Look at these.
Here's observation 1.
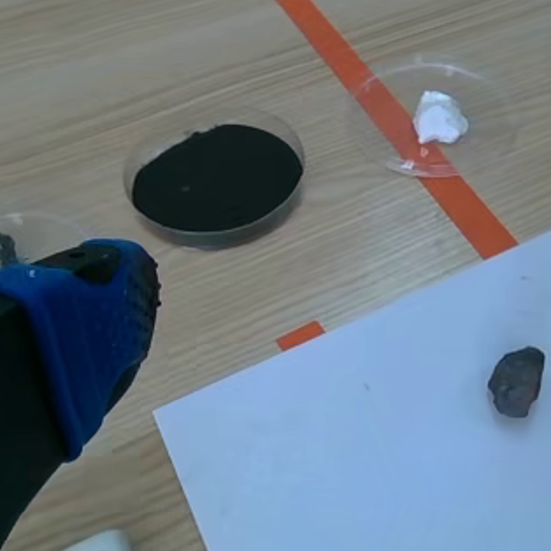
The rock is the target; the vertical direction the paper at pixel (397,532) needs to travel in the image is up.
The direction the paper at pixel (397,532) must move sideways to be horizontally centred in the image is left.
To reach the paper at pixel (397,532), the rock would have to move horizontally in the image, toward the left.
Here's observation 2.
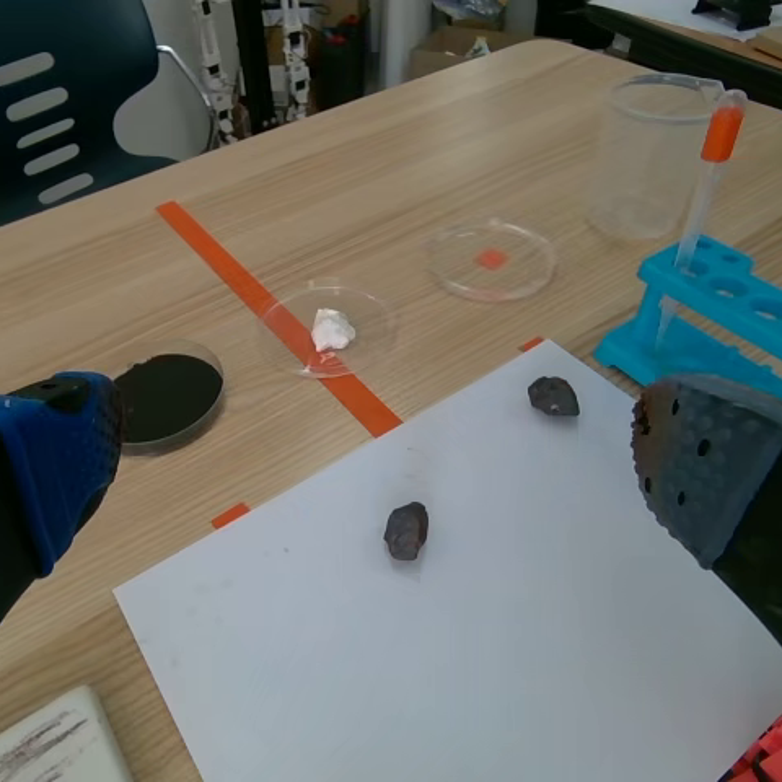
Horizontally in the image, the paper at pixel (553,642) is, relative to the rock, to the right.
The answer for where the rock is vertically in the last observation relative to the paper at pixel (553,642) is up.
